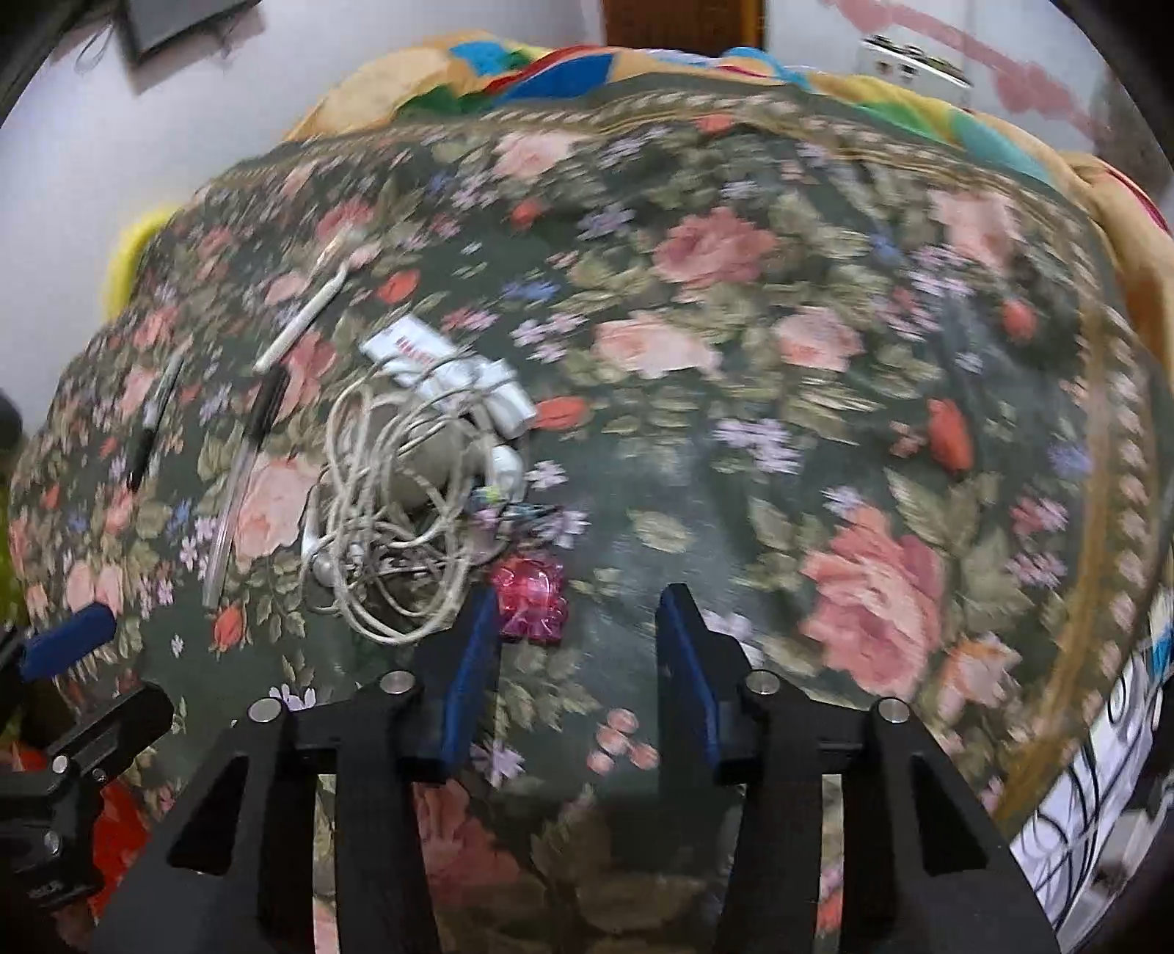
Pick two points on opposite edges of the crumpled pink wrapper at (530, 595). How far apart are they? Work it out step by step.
Actual span ≈ 2.4 cm
Endpoints: (530, 558), (530, 641)
Span in the image = 641 - 558 = 83 px
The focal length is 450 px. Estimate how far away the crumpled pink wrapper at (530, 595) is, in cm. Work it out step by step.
Distance = focal length × actual span / span in the image = 450 × 2.4 / 83 = 13.0 cm
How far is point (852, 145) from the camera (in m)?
0.16
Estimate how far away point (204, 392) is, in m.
0.21
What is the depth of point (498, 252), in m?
0.22
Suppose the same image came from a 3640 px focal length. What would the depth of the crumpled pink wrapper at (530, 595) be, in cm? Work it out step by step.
Distance = focal length × actual span / span in the image = 3640 × 2.4 / 83 = 105.3 cm
